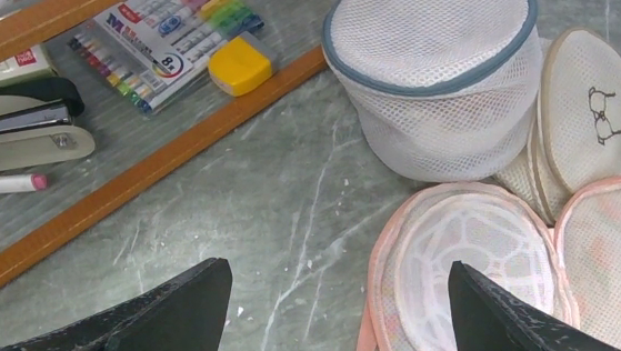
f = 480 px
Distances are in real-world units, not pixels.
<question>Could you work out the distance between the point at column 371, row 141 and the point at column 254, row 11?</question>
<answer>Best guess: 180 millimetres.</answer>
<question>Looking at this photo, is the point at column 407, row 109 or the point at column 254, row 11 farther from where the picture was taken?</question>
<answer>Looks like the point at column 254, row 11.</answer>
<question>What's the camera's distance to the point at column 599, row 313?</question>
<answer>Maybe 381 millimetres.</answer>
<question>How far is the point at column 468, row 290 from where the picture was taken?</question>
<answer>Somewhere near 120 millimetres.</answer>
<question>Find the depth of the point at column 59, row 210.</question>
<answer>Maybe 398 millimetres.</answer>
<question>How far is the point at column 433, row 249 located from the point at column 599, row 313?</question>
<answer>Estimated: 155 millimetres.</answer>
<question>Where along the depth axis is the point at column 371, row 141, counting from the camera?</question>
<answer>It's roughly 428 millimetres from the lens.</answer>
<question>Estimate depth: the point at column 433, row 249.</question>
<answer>Close to 400 millimetres.</answer>
